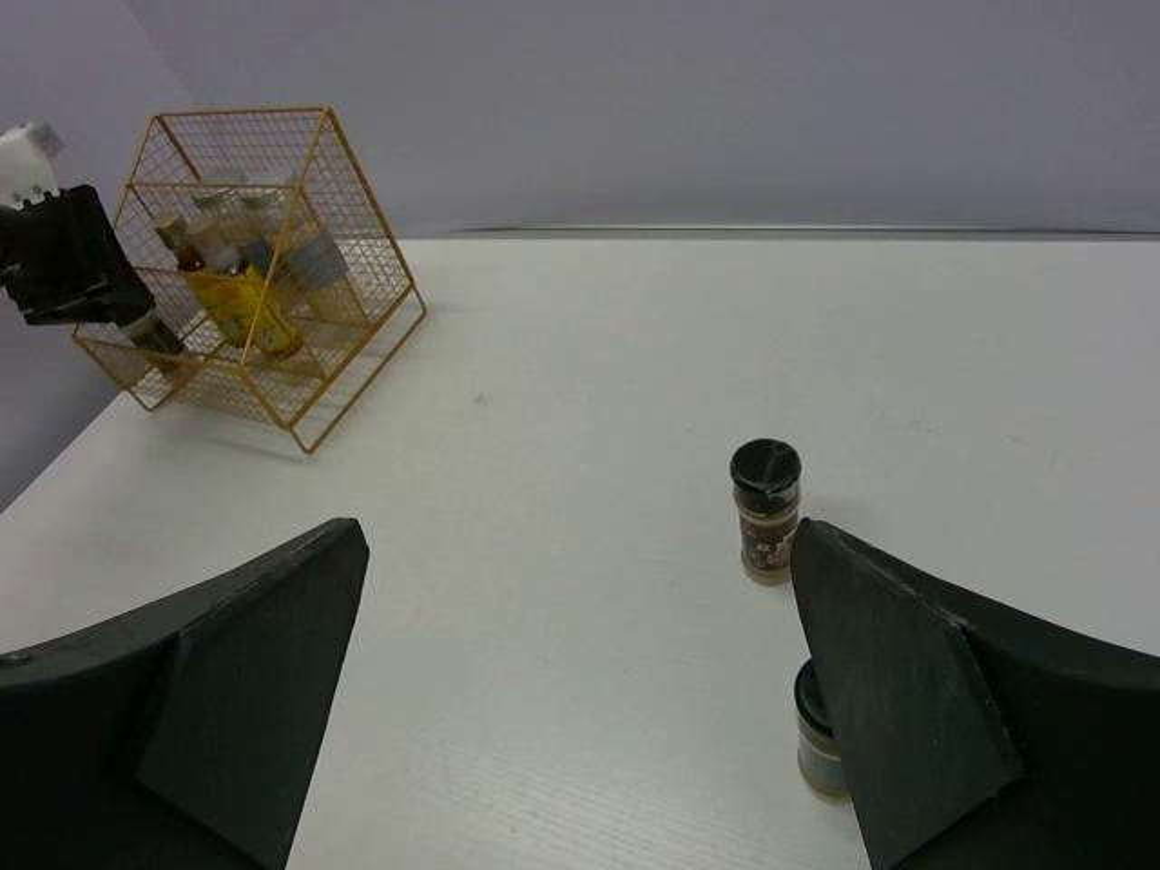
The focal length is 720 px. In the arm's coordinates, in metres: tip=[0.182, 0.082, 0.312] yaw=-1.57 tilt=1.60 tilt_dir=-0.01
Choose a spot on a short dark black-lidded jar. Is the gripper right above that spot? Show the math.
Short dark black-lidded jar: pixel (767, 466)
Going straight down, the gripper lands at: (722, 865)
Error right in the image ~ 0.059 m
Error up in the image ~ 0.178 m
Image right, in the arm's axes = (cos(yaw), sin(yaw)) = (cos(-1.57), sin(-1.57)) = (0.001, -1.000)
Image up, in the arm's axes = (-sin(yaw), cos(yaw)) = (1.000, 0.001)
Move = error right * image right + error up * image up = 0.059 * (0.001, -1.000) + 0.178 * (1.000, 0.001) = (0.178, -0.059) m
Target = tip + move = (0.182, 0.082) + (0.178, -0.059) = (0.360, 0.023) m
Distance to move = sqrt(0.178**2 + (-0.059)**2) = 0.188 m
Lined up (within 0.02 m)? 0.188 >= 0.02, so no
